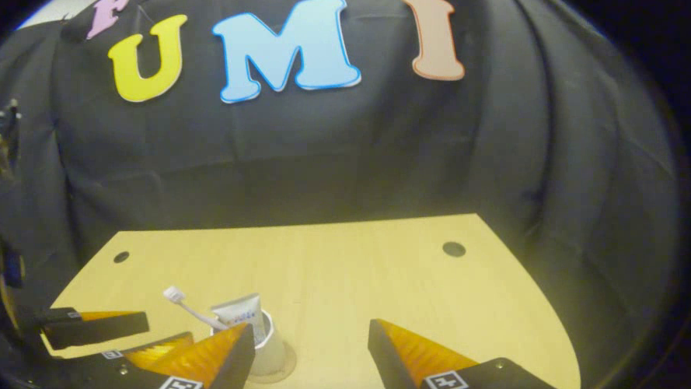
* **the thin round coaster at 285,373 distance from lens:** 251 mm.
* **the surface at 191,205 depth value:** 658 mm.
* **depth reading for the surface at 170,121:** 560 mm.
